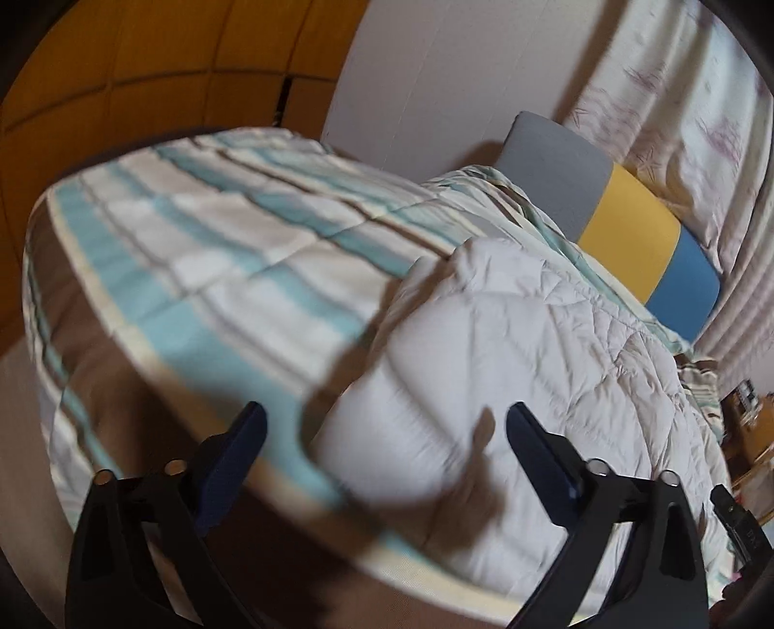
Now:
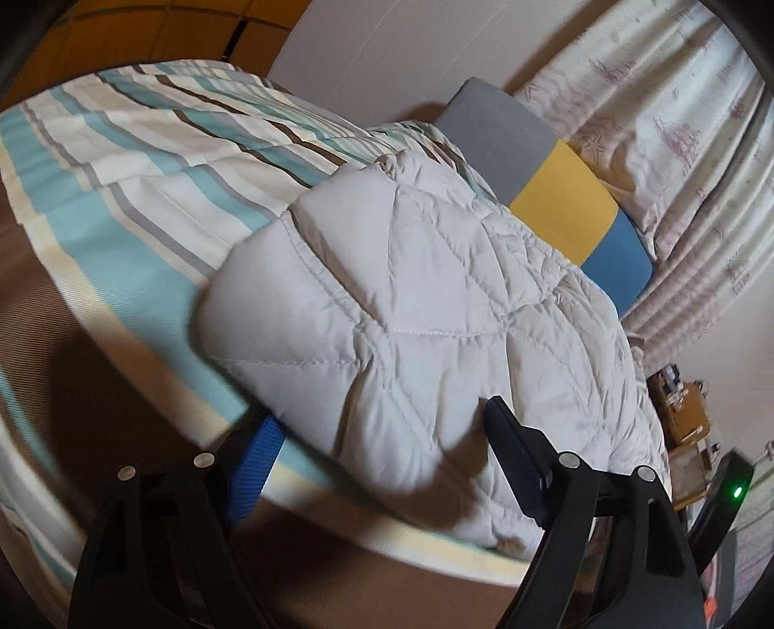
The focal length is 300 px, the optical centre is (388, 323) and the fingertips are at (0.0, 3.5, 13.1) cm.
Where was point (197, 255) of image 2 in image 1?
[294, 369]
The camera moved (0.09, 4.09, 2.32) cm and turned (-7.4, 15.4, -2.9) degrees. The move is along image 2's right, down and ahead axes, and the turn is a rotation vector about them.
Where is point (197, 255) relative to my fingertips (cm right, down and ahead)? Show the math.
In image 1: (294, 369)
Lens distortion: too large to triangulate
Depth ~ 14.5 cm
Right of the camera ~ -11.1 cm
Down from the camera ~ -3.9 cm
Offset = (right, down, depth) - fingertips = (-11.1, -3.9, 14.5) - (0.0, 3.5, 13.1) = (-11.1, -7.4, 1.4) cm
Between the fingers? no
